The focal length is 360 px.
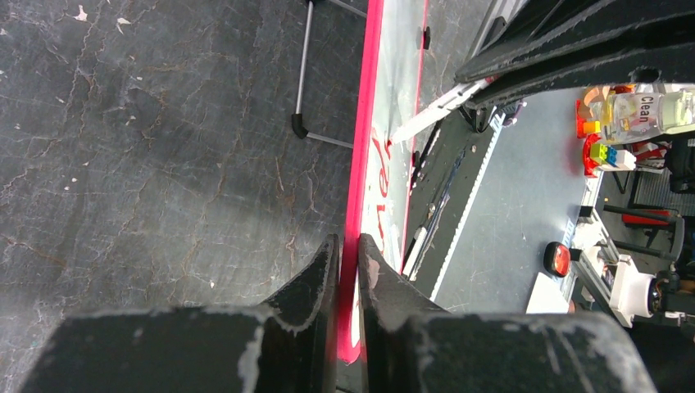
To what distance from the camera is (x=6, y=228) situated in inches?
9.11

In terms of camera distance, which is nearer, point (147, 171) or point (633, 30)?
point (633, 30)

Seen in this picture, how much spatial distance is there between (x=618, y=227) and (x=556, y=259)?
3.612 metres

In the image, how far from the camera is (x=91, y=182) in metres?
0.258

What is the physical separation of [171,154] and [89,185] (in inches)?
2.40

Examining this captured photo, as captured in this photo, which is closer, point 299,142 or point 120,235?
point 120,235

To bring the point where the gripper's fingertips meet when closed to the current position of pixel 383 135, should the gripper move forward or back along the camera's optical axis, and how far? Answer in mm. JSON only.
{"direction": "forward", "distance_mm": 28}

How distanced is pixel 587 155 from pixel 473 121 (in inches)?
16.95

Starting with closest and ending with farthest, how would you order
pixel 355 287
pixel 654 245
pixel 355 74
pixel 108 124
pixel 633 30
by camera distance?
pixel 355 287 → pixel 633 30 → pixel 108 124 → pixel 355 74 → pixel 654 245

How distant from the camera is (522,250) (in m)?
0.655

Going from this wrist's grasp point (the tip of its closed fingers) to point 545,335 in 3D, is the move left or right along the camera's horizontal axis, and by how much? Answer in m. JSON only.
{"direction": "right", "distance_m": 0.020}

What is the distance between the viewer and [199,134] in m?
0.303

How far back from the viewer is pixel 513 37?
0.187 m

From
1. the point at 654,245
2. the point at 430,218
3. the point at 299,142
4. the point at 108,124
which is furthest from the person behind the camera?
the point at 654,245

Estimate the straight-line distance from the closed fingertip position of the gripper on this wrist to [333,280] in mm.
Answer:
53

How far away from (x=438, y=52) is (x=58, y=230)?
1.544 ft

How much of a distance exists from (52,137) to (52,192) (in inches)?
1.53

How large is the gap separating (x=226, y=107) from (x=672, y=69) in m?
0.301

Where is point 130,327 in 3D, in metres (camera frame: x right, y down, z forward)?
(-0.022, 0.013, 0.035)

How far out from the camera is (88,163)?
256 mm

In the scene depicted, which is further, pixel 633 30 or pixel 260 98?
pixel 260 98

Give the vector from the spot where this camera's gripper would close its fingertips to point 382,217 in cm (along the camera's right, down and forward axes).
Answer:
(1.8, -0.8, 4.1)

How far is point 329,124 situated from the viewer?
1.265ft

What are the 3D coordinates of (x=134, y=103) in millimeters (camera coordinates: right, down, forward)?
(-170, -73, 273)

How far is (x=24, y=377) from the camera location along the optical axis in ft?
0.783

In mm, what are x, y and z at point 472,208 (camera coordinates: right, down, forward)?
(187, 17, 556)

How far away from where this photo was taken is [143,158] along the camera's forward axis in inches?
10.94
